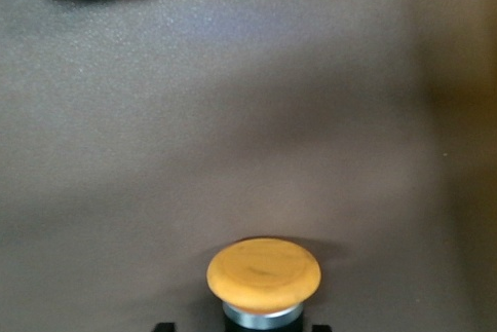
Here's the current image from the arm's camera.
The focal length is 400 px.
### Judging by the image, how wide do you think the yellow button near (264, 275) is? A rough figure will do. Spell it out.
thirty-eight millimetres

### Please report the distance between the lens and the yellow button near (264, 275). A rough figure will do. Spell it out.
one hundred thirty-five millimetres

